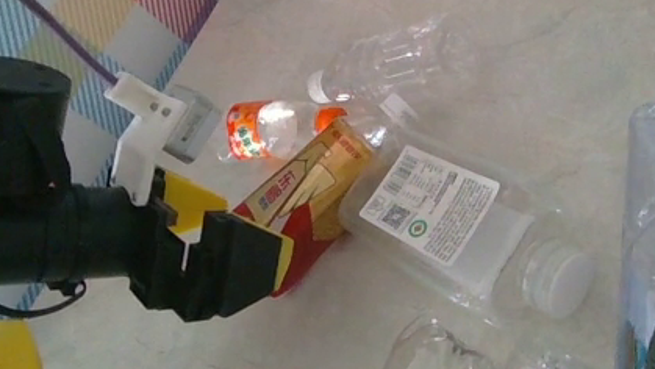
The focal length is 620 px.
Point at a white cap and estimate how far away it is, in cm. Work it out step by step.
Location: (561, 271)
Edges: (542, 310), (573, 247)
Span in pixels = sqrt((573 - 542)**2 + (310 - 247)**2) = 70 px
True span ~ 3.8 cm
Distance from the camera = focal length * true span / span in pixels = 620 * 3.8 / 70 = 33.7 cm
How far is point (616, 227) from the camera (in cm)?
36.3
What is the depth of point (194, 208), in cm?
47.1
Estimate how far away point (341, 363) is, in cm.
42.6
